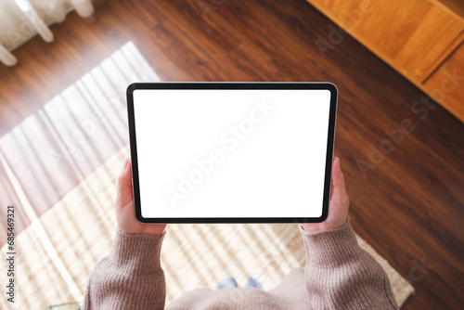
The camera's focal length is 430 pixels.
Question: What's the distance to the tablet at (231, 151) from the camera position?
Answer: 0.552 m

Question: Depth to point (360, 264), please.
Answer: 0.553 m

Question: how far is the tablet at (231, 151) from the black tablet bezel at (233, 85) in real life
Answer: 0.084 m

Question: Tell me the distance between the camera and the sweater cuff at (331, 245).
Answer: 0.568 m

